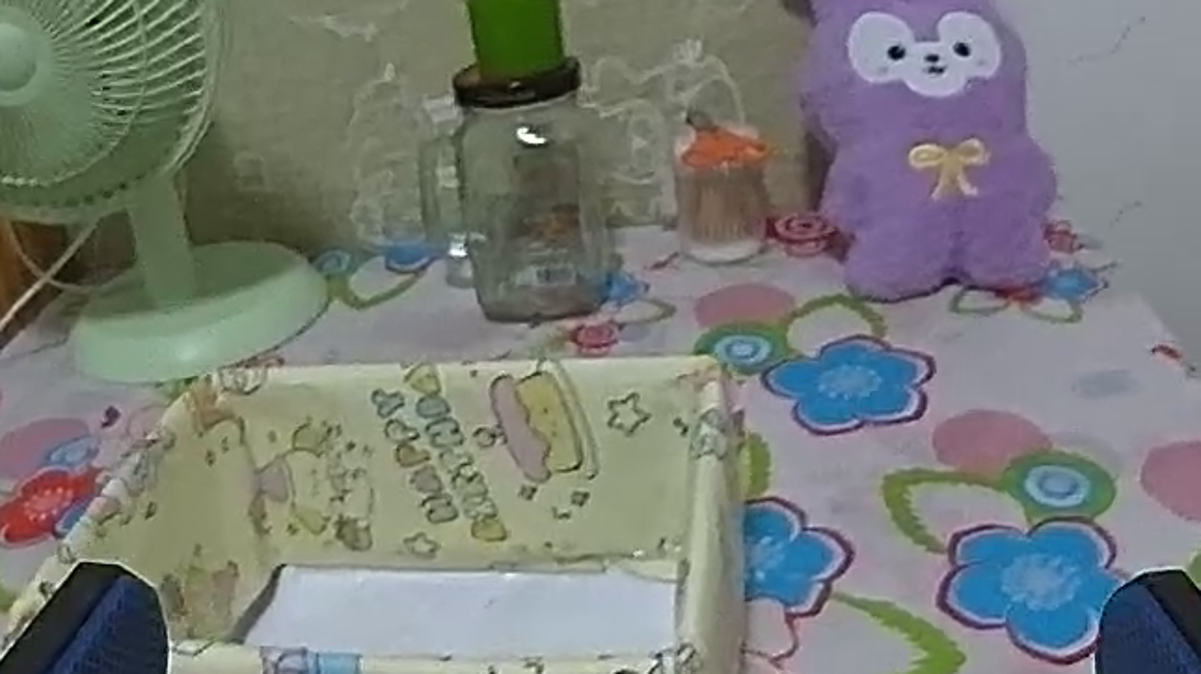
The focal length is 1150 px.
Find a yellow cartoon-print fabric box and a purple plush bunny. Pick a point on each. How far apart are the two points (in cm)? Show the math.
Yellow cartoon-print fabric box: pixel (613, 460), depth: about 39.6 cm
Purple plush bunny: pixel (913, 66), depth: about 63.6 cm
Difference in the image plane: about 24.5 cm
Depth difference = 63.6 - 39.6 = 24.0 cm
Distance = sqrt(difference in the image plane^2 + depth difference^2) = sqrt(24.5^2 + 24.0^2) = 34.3 cm
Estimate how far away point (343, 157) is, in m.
0.77
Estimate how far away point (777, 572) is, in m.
0.42
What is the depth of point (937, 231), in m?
0.61
